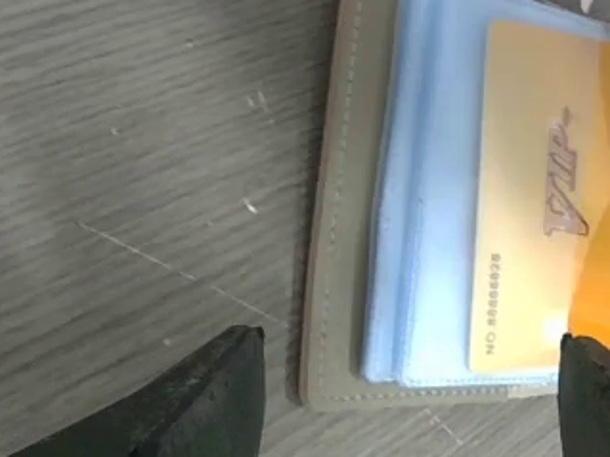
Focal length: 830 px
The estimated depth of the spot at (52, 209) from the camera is 16.4cm.
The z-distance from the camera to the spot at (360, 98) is 19.1cm.
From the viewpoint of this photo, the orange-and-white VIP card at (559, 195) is 20.6cm away.
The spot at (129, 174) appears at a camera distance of 17.0cm.
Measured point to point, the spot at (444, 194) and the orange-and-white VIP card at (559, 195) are 3.6cm apart.
